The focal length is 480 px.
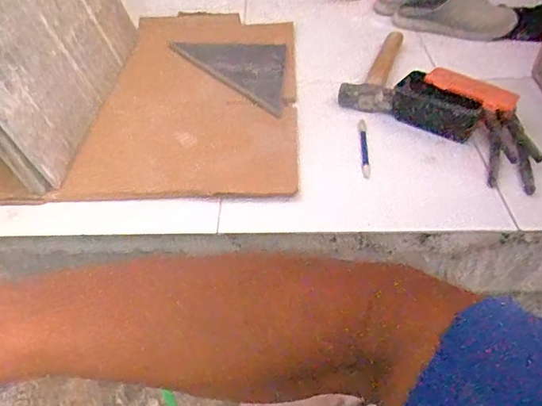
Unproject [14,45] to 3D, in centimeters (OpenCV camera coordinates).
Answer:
(-36.4, -22.3, 67.4)

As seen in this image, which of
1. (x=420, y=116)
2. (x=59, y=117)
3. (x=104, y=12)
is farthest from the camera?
(x=104, y=12)

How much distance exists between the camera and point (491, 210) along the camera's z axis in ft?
2.275

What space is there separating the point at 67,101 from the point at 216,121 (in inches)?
9.37

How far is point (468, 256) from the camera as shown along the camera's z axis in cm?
72.8

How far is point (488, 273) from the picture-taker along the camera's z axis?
2.505ft

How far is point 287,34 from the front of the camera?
99.1 cm

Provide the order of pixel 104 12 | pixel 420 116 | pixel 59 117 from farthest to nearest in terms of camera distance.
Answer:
pixel 104 12 → pixel 420 116 → pixel 59 117

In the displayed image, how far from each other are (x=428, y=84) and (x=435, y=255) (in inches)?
11.33

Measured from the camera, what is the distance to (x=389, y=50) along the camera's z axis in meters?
0.937

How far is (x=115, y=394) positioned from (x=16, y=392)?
0.147 meters

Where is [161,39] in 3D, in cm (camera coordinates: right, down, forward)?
(-23.2, -34.8, 100.8)

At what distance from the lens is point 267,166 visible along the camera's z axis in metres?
0.709

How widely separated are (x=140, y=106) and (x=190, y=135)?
0.139 metres

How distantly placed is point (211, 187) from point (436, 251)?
1.141 feet

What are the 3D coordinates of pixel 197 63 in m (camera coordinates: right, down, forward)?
(-0.148, -0.281, 0.952)

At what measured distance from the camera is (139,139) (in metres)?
0.781

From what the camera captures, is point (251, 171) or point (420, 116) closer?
point (251, 171)

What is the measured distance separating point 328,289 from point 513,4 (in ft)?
2.438

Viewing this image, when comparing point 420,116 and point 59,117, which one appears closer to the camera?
point 59,117

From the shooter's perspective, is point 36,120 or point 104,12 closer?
point 36,120

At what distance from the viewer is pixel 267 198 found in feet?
2.251

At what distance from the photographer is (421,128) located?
32.66 inches
